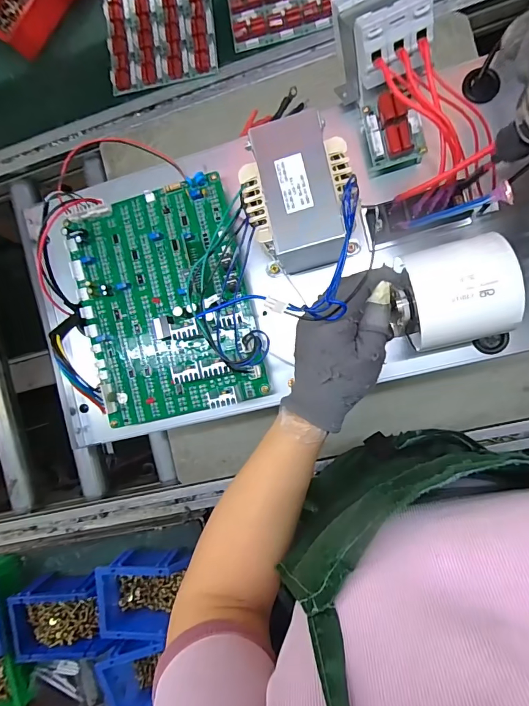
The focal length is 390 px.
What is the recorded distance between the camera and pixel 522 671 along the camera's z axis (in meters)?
0.157

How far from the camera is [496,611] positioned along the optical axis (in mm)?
179

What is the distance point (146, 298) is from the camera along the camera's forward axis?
0.377m

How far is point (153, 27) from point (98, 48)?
9.9 cm

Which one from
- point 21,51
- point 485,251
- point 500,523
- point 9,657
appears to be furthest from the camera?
point 21,51

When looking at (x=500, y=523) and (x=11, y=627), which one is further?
(x=11, y=627)

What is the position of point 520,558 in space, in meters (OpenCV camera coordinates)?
(0.129, 0.103, 0.198)

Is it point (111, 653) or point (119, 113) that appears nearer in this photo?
point (111, 653)

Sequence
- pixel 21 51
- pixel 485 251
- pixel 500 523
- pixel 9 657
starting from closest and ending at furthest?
pixel 500 523 → pixel 485 251 → pixel 9 657 → pixel 21 51

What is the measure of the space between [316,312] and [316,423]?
92 millimetres

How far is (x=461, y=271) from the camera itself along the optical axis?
0.923ft

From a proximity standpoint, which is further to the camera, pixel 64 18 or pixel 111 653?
pixel 64 18

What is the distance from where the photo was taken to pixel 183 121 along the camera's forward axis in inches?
25.38

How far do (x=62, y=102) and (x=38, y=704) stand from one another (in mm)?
995

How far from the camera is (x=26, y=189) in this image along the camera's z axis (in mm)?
730

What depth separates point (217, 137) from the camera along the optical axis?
0.656m

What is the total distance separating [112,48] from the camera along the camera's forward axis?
2.141ft

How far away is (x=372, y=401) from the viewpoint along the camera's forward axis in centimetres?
60.5

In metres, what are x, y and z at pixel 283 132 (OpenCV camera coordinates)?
(0.014, -0.162, 0.289)

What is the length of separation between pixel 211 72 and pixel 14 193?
42.9 cm

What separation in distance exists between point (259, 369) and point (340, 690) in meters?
0.223

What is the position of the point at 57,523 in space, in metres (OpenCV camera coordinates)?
(-0.369, 0.302, 0.700)

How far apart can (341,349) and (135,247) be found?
0.222 m
